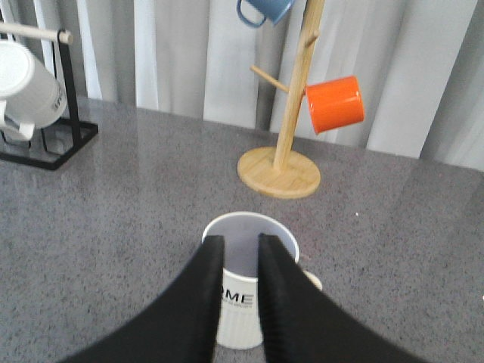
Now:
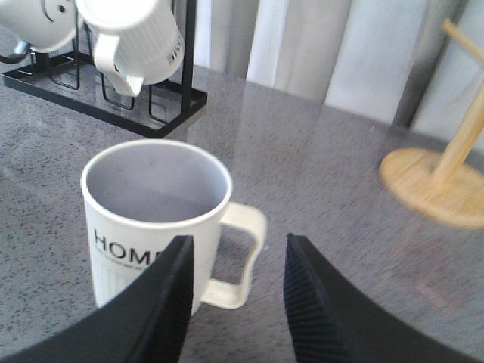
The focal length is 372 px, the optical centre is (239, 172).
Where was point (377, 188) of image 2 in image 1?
[233, 181]
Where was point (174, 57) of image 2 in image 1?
[57, 105]
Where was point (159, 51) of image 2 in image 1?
[42, 105]
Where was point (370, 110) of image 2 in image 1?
[236, 120]
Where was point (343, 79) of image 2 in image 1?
[212, 98]
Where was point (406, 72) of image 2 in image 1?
[254, 89]
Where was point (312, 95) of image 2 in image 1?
[193, 113]
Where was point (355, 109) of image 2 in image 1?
[225, 120]
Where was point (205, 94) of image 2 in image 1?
[95, 125]
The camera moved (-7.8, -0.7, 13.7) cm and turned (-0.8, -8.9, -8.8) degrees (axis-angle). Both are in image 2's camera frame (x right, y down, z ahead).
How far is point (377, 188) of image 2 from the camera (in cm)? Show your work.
Match in image 1: (233, 181)
Lens distortion: small
Without the rotation = (233, 181) rotated by (0.8, 8.9, 8.8) degrees = (290, 179)
Parallax in x = 290 - 377 = -87 px
Pixels from centre = 290 - 239 = 51 px
Depth = (focal length × move right - pixels from centre × move ahead) / parallax = (372 × (-7.8) - 51 × 13.7) / (-87) = (-2901.6 - 698.7) / (-87) = -3600.3 / (-87) = 41.4 cm
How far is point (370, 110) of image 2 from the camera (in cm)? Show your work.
Match in image 1: (236, 120)
Lens distortion: small
Without the rotation = (236, 120) rotated by (0.8, 8.9, 8.8) degrees = (303, 119)
Parallax in x = 303 - 370 = -67 px
Pixels from centre = 303 - 239 = 64 px
Depth = (focal length × move right - pixels from centre × move ahead) / parallax = (372 × (-7.8) - 64 × 13.7) / (-67) = (-2901.6 - 876.8) / (-67) = -3778.4 / (-67) = 56.4 cm
